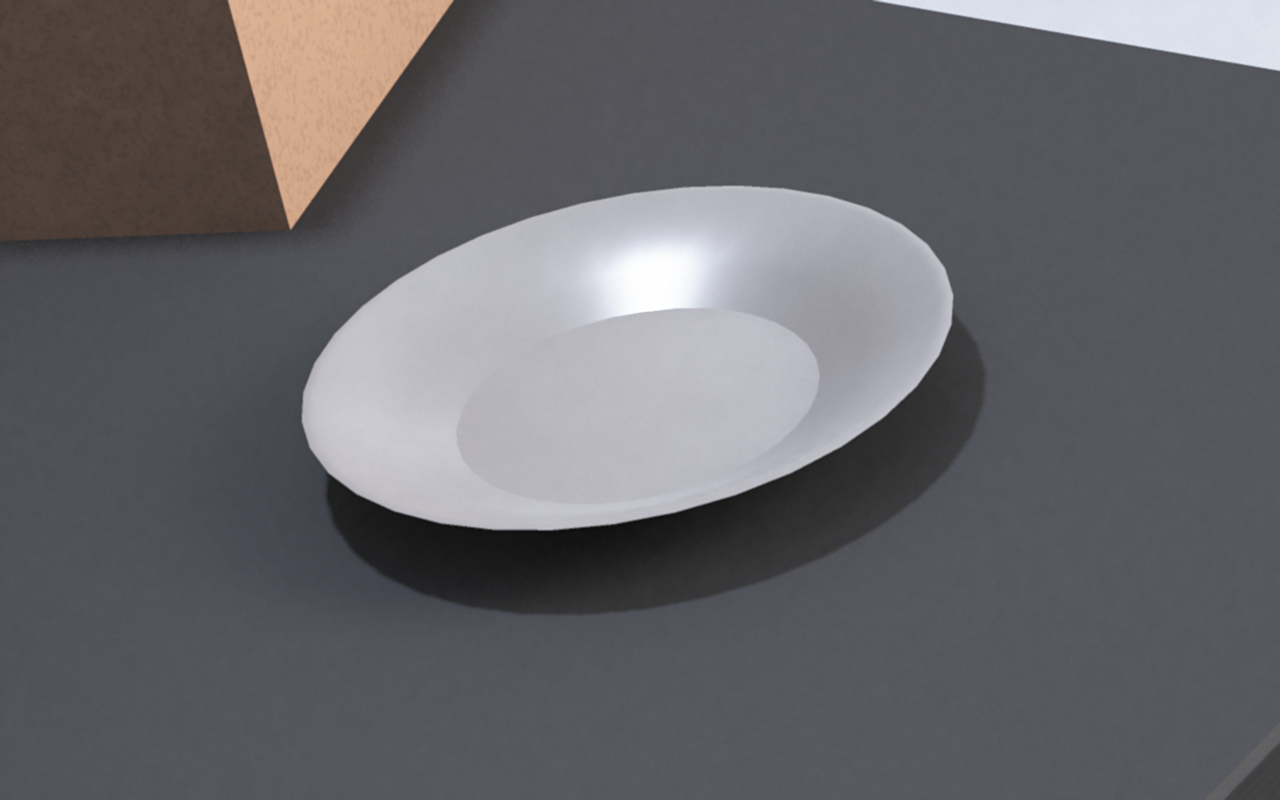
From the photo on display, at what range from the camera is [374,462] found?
0.822 metres

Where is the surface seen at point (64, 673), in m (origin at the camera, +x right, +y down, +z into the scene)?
(-0.140, 0.066, 0.794)

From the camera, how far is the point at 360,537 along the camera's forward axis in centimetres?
82.3

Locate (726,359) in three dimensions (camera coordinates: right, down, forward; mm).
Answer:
(23, -11, 857)

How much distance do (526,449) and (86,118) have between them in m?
0.220

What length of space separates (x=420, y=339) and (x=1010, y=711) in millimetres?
233

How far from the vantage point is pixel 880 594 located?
758 mm

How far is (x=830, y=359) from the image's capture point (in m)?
0.844

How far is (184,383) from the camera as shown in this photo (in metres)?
0.910

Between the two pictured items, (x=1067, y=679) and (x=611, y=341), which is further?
(x=611, y=341)

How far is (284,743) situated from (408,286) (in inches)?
7.01

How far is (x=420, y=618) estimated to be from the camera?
30.93 inches

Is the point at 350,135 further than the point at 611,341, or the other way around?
the point at 350,135

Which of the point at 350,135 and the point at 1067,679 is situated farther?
the point at 350,135

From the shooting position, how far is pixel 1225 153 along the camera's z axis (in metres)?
0.912

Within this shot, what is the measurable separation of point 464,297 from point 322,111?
0.139 m

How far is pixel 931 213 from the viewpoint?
2.999 feet

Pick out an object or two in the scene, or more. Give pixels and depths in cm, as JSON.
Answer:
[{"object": "plate", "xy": [627, 358], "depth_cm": 86.7}]
